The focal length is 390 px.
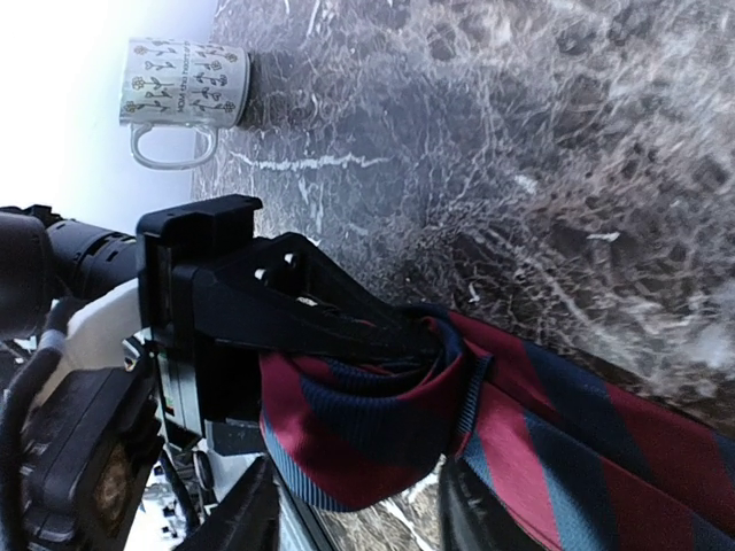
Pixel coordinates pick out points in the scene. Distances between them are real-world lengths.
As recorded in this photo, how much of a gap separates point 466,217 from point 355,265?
2.91 inches

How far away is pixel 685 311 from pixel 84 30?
0.767 m

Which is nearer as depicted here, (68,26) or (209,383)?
(209,383)

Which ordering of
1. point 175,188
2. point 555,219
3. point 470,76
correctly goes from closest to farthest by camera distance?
1. point 555,219
2. point 470,76
3. point 175,188

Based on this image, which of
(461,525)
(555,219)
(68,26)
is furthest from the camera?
(68,26)

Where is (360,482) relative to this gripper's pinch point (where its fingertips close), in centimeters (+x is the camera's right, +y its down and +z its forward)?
(0.0, 0.6, 0.7)

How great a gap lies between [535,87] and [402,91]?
66 millimetres

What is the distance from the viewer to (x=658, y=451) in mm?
69

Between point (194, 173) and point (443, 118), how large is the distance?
568 millimetres

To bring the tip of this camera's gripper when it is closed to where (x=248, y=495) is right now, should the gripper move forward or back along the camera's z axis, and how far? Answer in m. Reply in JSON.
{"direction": "back", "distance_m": 0.021}

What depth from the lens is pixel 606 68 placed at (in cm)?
7.9

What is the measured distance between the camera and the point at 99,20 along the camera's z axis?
17.85 inches

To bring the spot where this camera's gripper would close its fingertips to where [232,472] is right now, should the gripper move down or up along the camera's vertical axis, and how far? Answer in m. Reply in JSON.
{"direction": "down", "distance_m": 0.238}

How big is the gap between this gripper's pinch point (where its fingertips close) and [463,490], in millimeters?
31

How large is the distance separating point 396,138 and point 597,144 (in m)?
0.089

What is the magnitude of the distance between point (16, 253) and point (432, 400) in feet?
0.535

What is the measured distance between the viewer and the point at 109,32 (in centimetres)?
47.4

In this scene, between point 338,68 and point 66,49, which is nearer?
point 338,68

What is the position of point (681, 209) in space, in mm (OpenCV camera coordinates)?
(75, -15, 69)

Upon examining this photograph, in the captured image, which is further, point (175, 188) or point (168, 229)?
point (175, 188)

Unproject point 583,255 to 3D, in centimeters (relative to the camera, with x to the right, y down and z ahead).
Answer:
(6.0, -0.6, 9.3)

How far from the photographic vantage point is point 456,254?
13.4 centimetres

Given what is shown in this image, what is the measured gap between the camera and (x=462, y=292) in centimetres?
13.3

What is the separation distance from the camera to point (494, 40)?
10.9 centimetres

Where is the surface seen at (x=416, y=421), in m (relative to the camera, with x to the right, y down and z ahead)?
(0.016, 0.040, 0.103)

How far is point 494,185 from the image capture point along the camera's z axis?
0.385 feet

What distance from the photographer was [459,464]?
8.4 cm
